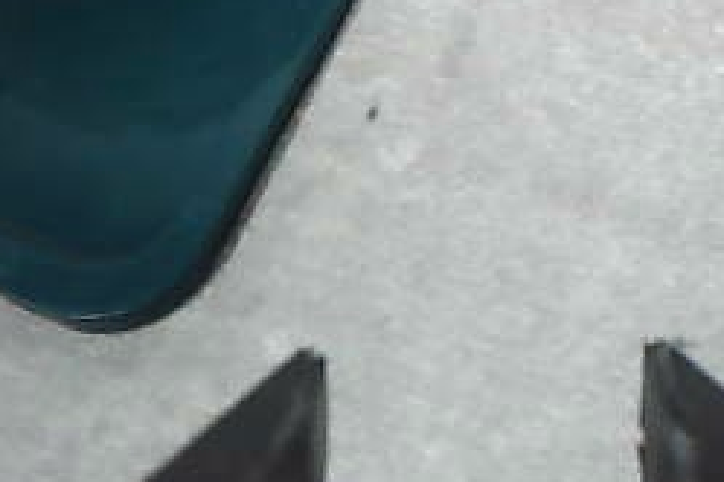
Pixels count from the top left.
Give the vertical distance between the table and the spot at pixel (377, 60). 0.0 centimetres
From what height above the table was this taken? 27.3 centimetres
